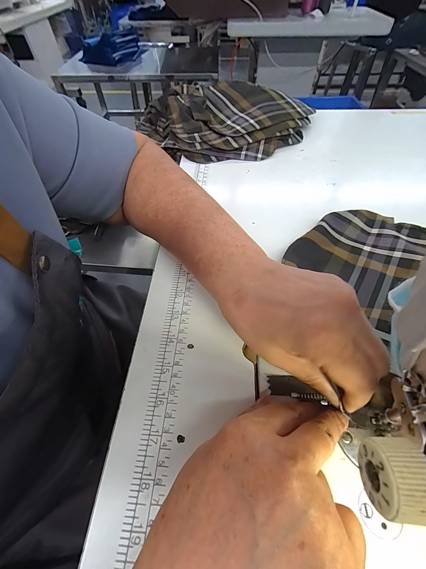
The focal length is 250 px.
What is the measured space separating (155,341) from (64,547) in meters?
0.240

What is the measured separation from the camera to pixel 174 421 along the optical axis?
191 millimetres

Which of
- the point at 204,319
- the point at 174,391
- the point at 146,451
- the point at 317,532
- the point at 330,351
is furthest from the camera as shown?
the point at 204,319

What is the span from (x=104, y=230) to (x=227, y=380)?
2.037 feet

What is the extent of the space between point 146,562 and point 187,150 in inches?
18.24

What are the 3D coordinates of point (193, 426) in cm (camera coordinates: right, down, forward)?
(-1.4, 10.5, 18.9)

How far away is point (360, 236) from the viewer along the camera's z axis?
0.974 feet

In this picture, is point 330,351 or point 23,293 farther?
point 23,293

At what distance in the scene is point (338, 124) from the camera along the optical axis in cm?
55.8

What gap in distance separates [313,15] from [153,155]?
1.583 metres

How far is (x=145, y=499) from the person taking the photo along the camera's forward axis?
165 millimetres

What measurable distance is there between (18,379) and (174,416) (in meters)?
0.108

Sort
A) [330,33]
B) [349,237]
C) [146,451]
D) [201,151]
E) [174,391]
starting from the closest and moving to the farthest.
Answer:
[146,451] → [174,391] → [349,237] → [201,151] → [330,33]

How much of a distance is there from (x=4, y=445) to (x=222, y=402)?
153 mm

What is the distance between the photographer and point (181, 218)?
0.746 feet

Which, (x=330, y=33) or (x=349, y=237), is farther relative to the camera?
(x=330, y=33)

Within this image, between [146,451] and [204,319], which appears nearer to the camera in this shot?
[146,451]

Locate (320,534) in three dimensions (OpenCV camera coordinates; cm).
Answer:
(4.3, 10.0, 10.3)

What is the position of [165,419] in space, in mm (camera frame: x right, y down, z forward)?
(-36, 102, 192)

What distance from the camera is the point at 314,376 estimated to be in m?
0.183

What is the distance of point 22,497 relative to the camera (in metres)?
0.244

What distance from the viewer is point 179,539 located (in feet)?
0.370

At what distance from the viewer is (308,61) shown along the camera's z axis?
1.443m
